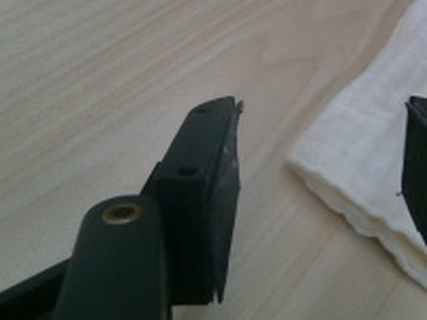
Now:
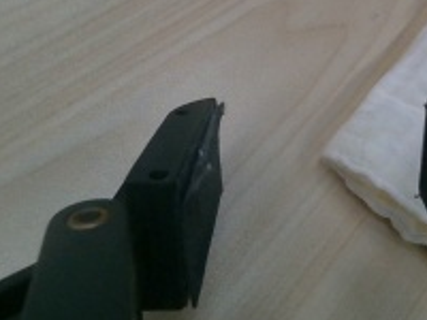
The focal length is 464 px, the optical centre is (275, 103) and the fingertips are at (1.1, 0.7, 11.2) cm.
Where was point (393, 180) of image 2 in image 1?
[346, 178]
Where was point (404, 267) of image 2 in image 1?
[370, 274]
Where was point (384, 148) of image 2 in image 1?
[337, 151]
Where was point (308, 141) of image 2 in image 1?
[277, 160]
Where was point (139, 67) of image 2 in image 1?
[129, 103]
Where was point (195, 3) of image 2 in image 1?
[178, 43]
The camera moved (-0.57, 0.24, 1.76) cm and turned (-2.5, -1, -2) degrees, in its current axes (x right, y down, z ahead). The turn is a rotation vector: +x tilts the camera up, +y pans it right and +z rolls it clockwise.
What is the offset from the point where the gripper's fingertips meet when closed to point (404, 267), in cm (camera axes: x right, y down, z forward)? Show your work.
Same point in image 1: (370, 274)
Lens distortion: small
Corrected for the turn = (370, 274) rotated by (2.5, 1, 2) degrees = (371, 255)
Parallax in x = 371 - 404 = -33 px
Pixels from centre = 371 - 275 = 96 px
Depth = (focal length * move right - pixels from centre * move ahead) / parallax = (464 * (-0.57) - 96 * 1.76) / (-33) = (-264.48 - 168.96) / (-33) = -433.44 / (-33) = 13.1 cm
Right of the camera = (x - centre x) * depth / focal length = (404 - 275) * 13.1 / 464 = 3.6 cm
Down from the camera = (y - centre y) * depth / focal length = (267 - 103) * 13.1 / 464 = 4.6 cm
Offset = (right, down, depth) - fingertips = (3.6, 4.6, 13.1) - (1.1, 0.7, 11.2) = (2.5, 3.9, 1.9) cm
If I closed now, would that point be between the fingertips? no
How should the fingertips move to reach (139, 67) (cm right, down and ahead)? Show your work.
Same point in image 1: (129, 103)
Lens distortion: small
Corrected for the turn = (129, 103) rotated by (2.5, 1, 2) degrees = (138, 78)
Parallax in y = 78 - 67 = 11 px
Pixels from centre = 78 - 103 = -25 px
Depth = (focal length * move down - pixels from centre * move ahead) / parallax = (464 * 0.24 - (-25) * 1.76) / 11 = (111.36 - (-44)) / 11 = 155.36 / 11 = 14.1 cm
Right of the camera = (x - centre x) * depth / focal length = (139 - 275) * 14.1 / 464 = -4.1 cm
Down from the camera = (y - centre y) * depth / focal length = (67 - 103) * 14.1 / 464 = -1.1 cm
Offset = (right, down, depth) - fingertips = (-4.1, -1.1, 14.1) - (1.1, 0.7, 11.2) = (-5.2, -1.8, 2.9) cm
If I closed now, would that point be between the fingertips? no
